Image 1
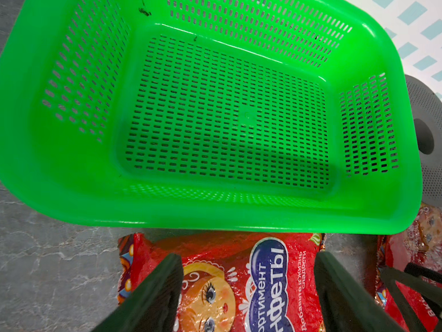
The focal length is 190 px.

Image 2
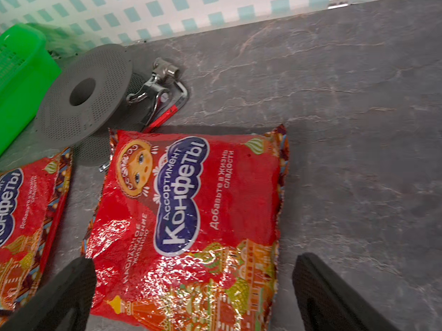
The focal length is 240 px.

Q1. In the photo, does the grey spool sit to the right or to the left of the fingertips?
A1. Left

